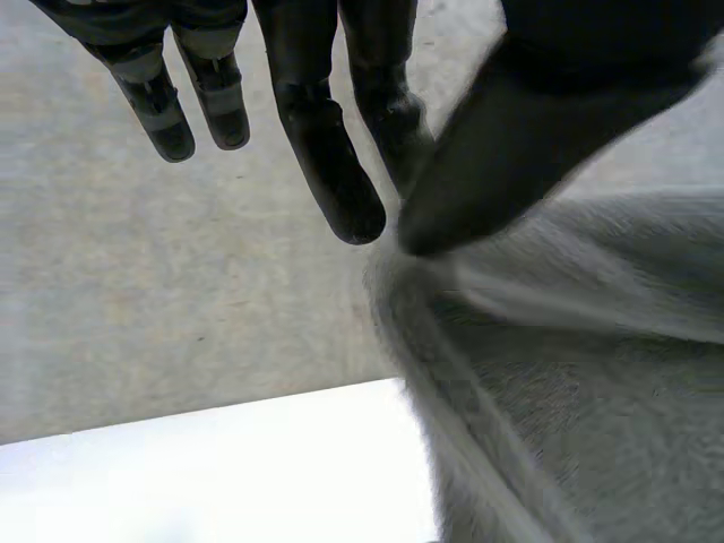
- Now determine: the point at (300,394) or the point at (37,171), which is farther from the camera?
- The point at (300,394).
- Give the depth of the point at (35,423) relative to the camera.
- About 55 cm.
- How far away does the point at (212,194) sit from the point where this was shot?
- About 60 cm.
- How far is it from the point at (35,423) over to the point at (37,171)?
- About 31 cm.
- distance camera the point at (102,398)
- About 58 cm.
